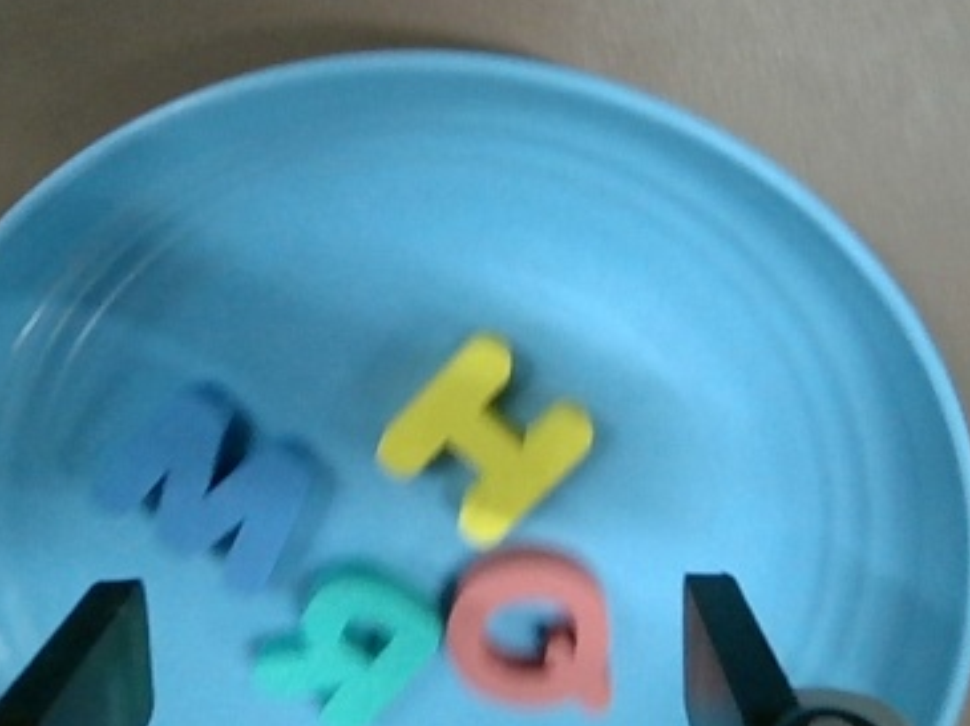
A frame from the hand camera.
Operator: The red round uppercase letter at (570, 671), left or right of the fingertips, and how much?
(A) 28 mm to the left
(B) 28 mm to the right
Robot: (B) 28 mm to the right
Operator: The blue plate at (298, 235), left or right of the fingertips, and how much?
(A) 22 mm to the left
(B) 22 mm to the right
Robot: (A) 22 mm to the left
Operator: Robot, how far forward along the gripper's pointing direction is the red round uppercase letter at (570, 671) from your fingertips?
(A) 32 mm
(B) 21 mm
Robot: (A) 32 mm
Operator: Robot, how far up or down in your own frame do you need to shift to line up with the blue plate at (298, 235)?
(A) 55 mm up
(B) 55 mm down
Robot: (A) 55 mm up
Operator: What depth does the camera see the blue plate at (298, 235) at?
(A) 184 mm
(B) 42 mm
(C) 68 mm
(D) 112 mm
Robot: (A) 184 mm
